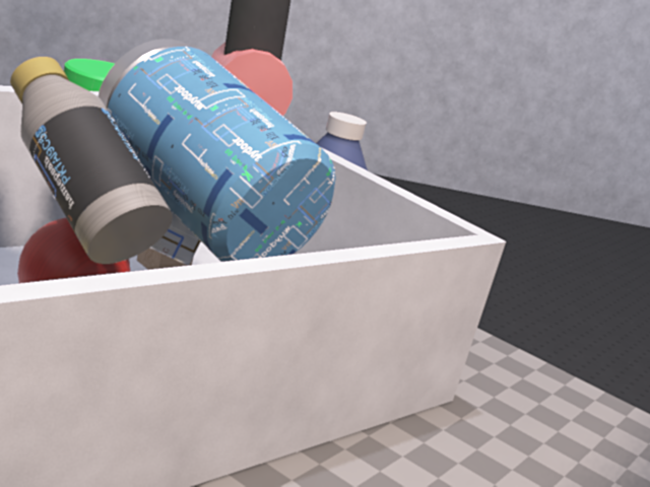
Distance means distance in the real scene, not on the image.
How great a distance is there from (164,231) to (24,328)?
0.162 m

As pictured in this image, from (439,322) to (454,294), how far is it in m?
0.020

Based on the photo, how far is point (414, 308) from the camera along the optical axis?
1.737 feet

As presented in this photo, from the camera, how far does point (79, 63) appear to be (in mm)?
739

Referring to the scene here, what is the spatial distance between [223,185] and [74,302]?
0.470 feet

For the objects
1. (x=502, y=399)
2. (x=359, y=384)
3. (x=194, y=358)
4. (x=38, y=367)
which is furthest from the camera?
(x=502, y=399)

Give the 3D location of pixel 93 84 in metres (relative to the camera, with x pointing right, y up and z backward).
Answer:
(-0.183, 0.126, -0.712)

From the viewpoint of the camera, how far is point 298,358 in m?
0.472

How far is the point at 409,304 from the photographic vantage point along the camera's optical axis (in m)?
0.524

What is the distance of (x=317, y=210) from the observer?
20.94 inches

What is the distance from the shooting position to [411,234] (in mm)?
609

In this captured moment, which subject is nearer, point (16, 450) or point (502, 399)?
point (16, 450)

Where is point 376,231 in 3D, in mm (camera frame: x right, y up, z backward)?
(37, 8, -632)

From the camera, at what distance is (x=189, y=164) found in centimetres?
50.0

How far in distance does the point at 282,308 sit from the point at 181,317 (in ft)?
0.206

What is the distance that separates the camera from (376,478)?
19.84 inches

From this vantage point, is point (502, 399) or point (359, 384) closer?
point (359, 384)

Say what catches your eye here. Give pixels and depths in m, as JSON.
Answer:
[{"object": "jar", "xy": [218, 152], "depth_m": 0.491}, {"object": "bottle", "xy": [87, 164], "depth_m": 0.475}]
